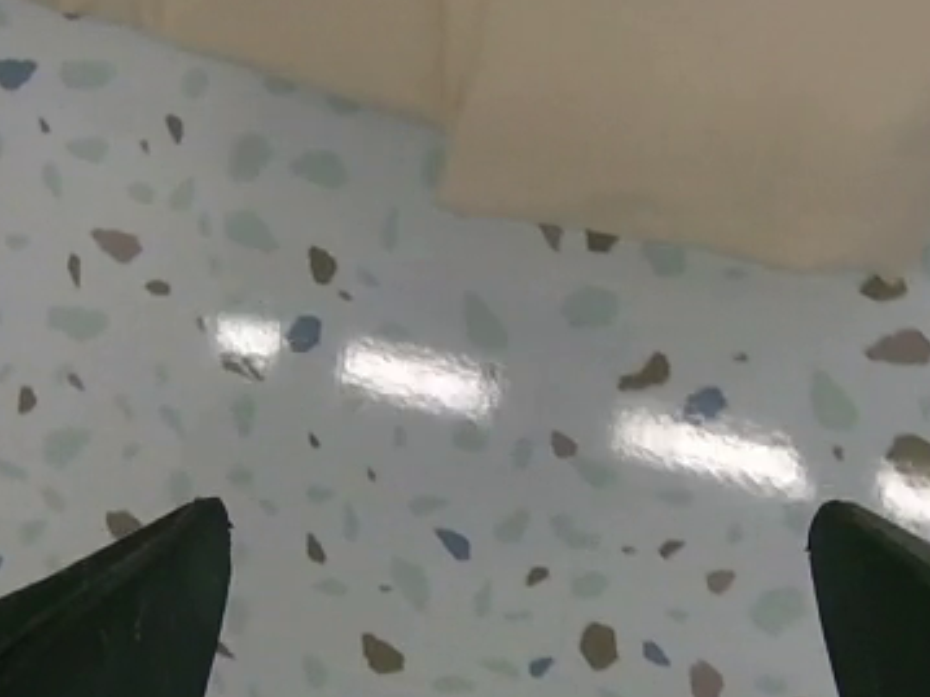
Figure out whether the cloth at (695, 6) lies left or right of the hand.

Right!

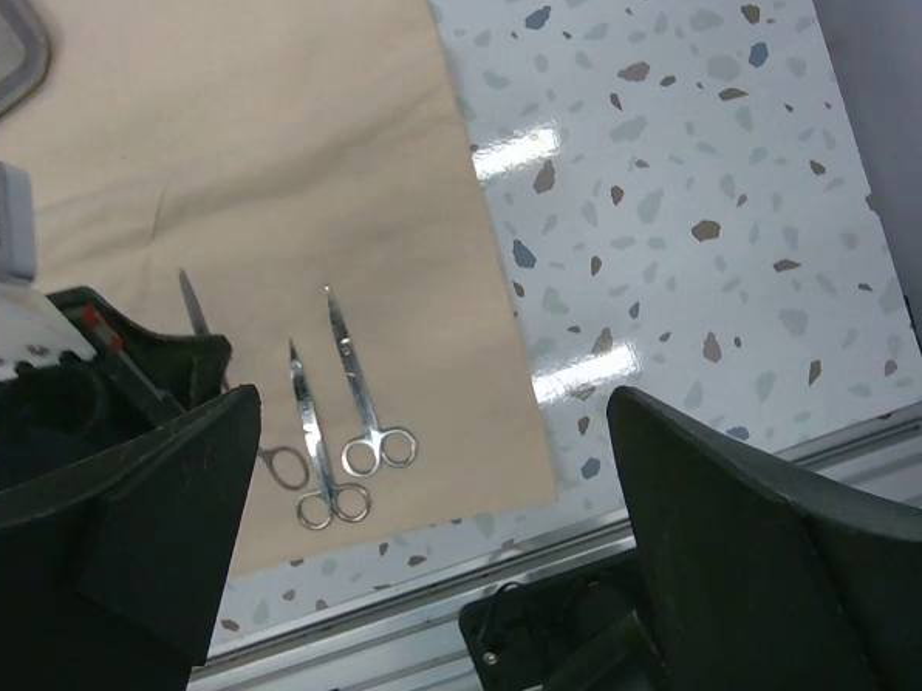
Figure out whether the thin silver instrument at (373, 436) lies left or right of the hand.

Left!

